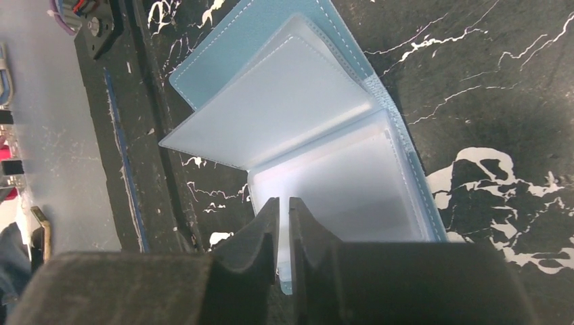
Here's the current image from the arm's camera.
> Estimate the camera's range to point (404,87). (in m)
Estimated at 0.137 meters.
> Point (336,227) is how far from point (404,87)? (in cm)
~7.6 centimeters
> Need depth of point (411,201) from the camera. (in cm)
The depth is 13.0 centimeters.
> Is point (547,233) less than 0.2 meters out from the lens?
Yep
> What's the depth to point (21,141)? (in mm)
Point (21,141) sits about 575 millimeters away.
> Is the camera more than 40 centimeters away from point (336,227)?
Nope
